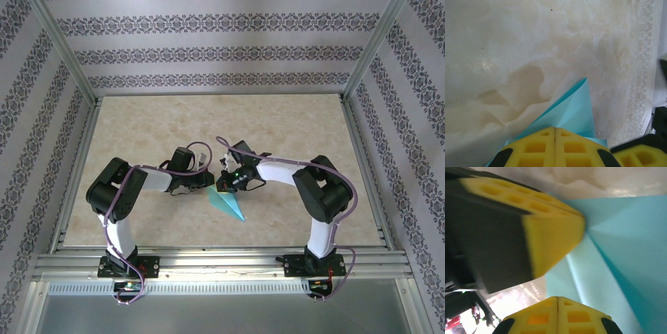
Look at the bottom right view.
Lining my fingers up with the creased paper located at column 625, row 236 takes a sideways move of 1.5 in to the right.
